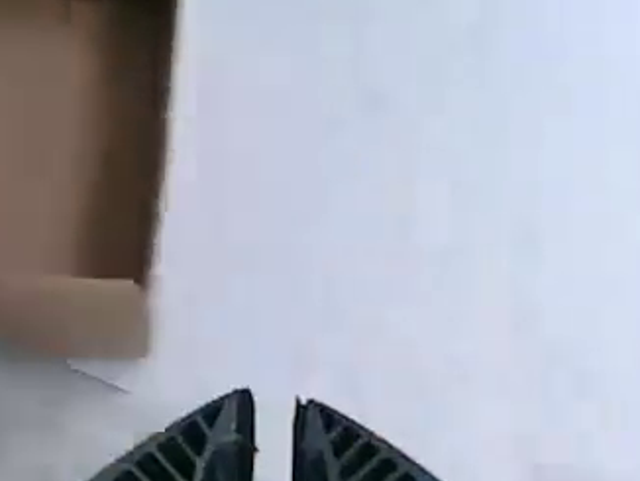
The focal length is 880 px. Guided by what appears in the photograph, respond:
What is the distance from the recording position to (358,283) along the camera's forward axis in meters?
0.309

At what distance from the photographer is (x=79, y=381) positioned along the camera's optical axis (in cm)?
27.4

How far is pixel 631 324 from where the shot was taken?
31.7 cm

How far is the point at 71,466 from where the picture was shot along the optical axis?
10.21 inches

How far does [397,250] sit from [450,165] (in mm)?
49

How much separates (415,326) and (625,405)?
7.5 cm

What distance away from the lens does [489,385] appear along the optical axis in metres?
0.294

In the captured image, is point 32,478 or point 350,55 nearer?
point 32,478

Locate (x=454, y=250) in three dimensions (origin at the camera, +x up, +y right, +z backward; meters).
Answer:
(-0.004, 0.049, -0.324)

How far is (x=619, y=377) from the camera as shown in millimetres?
303

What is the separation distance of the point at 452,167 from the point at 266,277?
0.303 ft

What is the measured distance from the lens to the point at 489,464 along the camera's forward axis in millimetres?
279

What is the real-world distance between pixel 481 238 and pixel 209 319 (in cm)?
10.7

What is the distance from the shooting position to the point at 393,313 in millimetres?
304

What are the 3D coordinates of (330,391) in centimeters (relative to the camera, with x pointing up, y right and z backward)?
(-4.9, 0.4, -28.4)

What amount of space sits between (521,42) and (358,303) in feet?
0.502

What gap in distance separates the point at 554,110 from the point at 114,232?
0.610 feet

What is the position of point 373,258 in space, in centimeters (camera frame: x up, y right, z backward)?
(-0.6, 1.9, -31.6)

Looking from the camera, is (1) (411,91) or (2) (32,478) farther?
(1) (411,91)

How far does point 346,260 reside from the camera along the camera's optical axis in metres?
0.313

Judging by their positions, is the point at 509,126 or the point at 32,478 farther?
the point at 509,126
